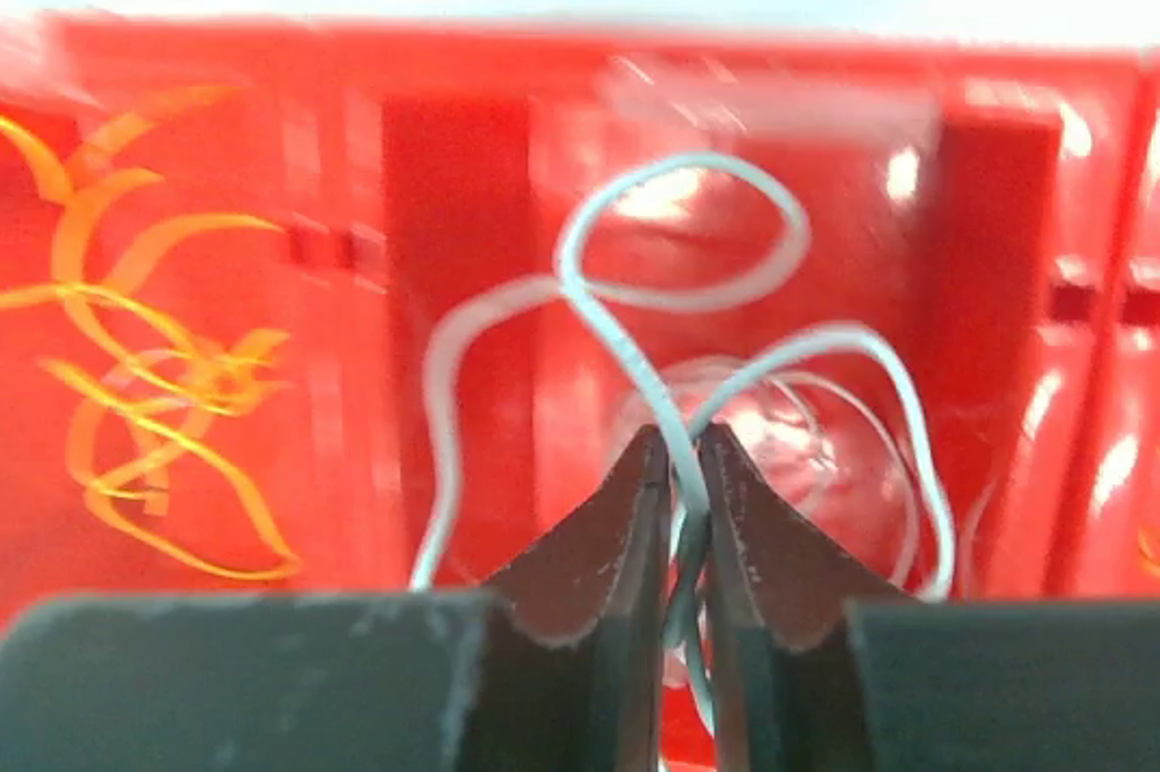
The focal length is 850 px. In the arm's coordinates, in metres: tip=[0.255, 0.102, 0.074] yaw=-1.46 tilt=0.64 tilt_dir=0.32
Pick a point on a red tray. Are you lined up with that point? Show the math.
Red tray: at (449, 72)
Where the gripper would land, going straight down: (719, 360)
Gap right in the picture ≈ -0.032 m
Gap up in the picture ≈ 0.062 m
Picture right, in the arm's axes = (cos(yaw), sin(yaw)) = (cos(-1.46), sin(-1.46)) = (0.111, -0.994)
Picture up, in the arm's axes = (-sin(yaw), cos(yaw)) = (0.994, 0.111)
Move = gap right × picture right + gap up × picture up = -0.032 × (0.111, -0.994) + 0.062 × (0.994, 0.111) = (0.058, 0.039) m
Target = tip + move = (0.255, 0.102) + (0.058, 0.039) = (0.313, 0.141) m
Distance to move = √(0.058² + 0.039²) = 0.070 m
Lined up (within 0.02 m)? 0.070 ≥ 0.02, so no
